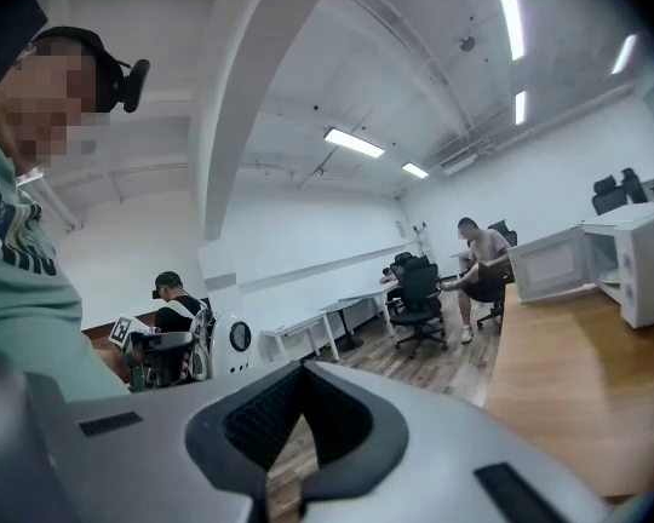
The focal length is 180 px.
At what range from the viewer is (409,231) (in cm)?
581.3

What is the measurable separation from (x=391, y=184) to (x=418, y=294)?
13.317 ft

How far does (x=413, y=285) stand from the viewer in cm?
240.1

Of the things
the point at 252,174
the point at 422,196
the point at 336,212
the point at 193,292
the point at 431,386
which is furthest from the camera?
the point at 422,196

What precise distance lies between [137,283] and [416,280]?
369.5 cm

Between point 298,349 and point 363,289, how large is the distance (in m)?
1.682

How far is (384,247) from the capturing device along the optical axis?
4.667 meters

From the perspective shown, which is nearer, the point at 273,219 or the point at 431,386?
the point at 431,386

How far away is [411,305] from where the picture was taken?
2.466 meters

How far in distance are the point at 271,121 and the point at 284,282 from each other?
91.10 inches

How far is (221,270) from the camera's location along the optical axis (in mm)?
2048

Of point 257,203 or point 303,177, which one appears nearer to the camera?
point 257,203

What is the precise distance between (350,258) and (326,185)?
172.8 cm

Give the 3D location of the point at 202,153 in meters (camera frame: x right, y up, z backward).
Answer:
(-0.976, 0.906, -1.176)

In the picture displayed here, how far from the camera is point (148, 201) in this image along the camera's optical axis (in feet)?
6.169

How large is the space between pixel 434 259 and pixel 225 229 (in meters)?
5.719

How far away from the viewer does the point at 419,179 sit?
17.420 ft

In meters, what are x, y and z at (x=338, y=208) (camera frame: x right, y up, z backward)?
(0.266, 1.179, -4.047)

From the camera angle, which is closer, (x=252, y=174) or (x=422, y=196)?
(x=252, y=174)

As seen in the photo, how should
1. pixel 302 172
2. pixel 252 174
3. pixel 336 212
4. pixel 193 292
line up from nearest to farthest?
pixel 193 292 → pixel 252 174 → pixel 302 172 → pixel 336 212

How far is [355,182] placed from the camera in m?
4.242

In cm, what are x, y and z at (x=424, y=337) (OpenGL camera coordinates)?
(118.8, -88.6, -198.3)

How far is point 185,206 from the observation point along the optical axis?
7.310 feet
